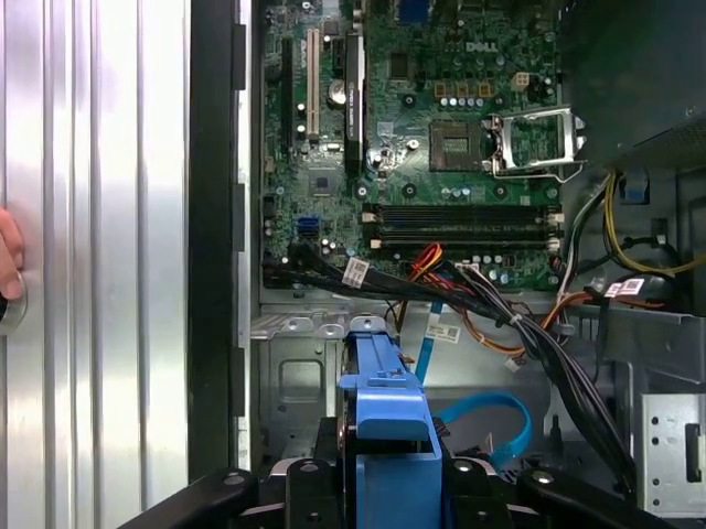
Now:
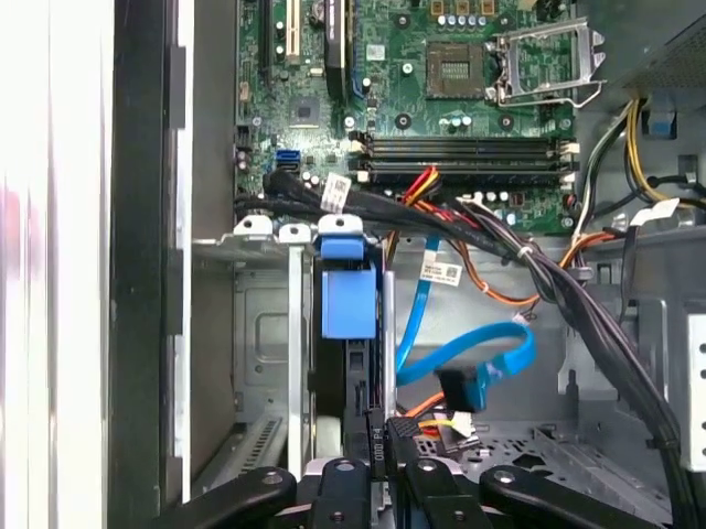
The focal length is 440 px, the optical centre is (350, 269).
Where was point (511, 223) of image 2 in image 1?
[504, 282]
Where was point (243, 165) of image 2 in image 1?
[269, 232]
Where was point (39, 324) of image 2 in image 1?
[84, 368]
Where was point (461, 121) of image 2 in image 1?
[461, 192]
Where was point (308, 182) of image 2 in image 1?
[326, 247]
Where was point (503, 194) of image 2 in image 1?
[497, 257]
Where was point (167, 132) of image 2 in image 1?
[230, 256]
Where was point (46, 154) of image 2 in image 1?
[90, 216]
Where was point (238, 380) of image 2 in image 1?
[264, 418]
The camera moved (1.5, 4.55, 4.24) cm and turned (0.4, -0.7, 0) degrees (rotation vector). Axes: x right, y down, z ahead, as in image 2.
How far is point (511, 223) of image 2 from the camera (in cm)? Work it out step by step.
Match in image 1: (504, 282)
Lens distortion: small
Without the rotation = (504, 282) rotated by (-0.4, 0.7, 0) degrees = (510, 285)
Shift in y = 285 - 223 = 62 px
Pixels from centre = 285 - 269 = 16 px
Depth = (focal length · move down - pixels from centre · move ahead) / shift = (440 · 4.55 - 16 · 4.24) / 62 = (2002 - 67.84) / 62 = 1934.16 / 62 = 31.2 cm
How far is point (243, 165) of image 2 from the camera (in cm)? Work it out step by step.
Match in image 1: (269, 232)
Lens distortion: small
Without the rotation = (269, 232) rotated by (-0.4, 0.7, 0) degrees = (275, 235)
Shift in y = 235 - 165 = 70 px
Pixels from centre = 235 - 269 = -34 px
Depth = (focal length · move down - pixels from centre · move ahead) / shift = (440 · 4.55 - (-34) · 4.24) / 70 = (2002 - (-144.16)) / 70 = 2146.16 / 70 = 30.7 cm
